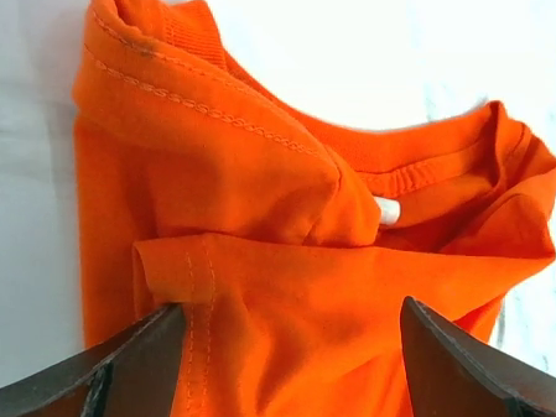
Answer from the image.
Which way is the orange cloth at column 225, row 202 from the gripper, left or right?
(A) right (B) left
B
